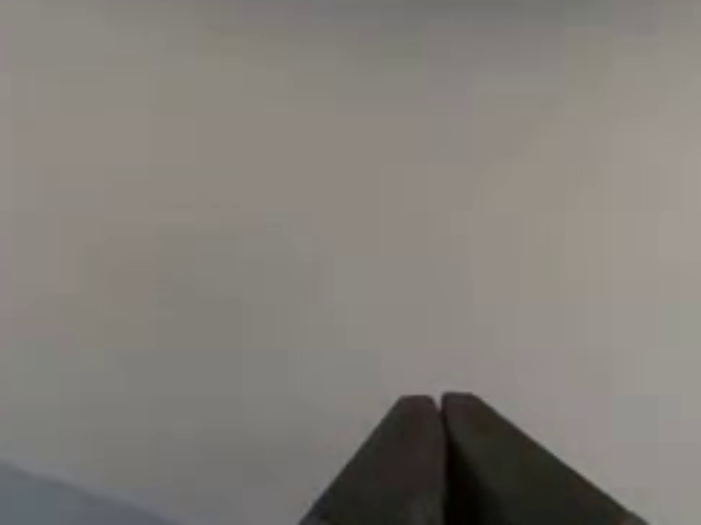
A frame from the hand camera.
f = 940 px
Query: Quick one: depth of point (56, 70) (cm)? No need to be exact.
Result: approx. 12 cm
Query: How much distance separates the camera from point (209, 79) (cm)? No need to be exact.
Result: approx. 13 cm
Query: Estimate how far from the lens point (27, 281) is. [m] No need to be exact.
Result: approx. 0.12 m
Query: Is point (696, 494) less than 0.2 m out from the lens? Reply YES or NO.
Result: YES
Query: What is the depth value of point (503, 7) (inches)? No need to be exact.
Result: approx. 6 in
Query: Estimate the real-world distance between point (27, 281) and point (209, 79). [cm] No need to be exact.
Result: approx. 4 cm
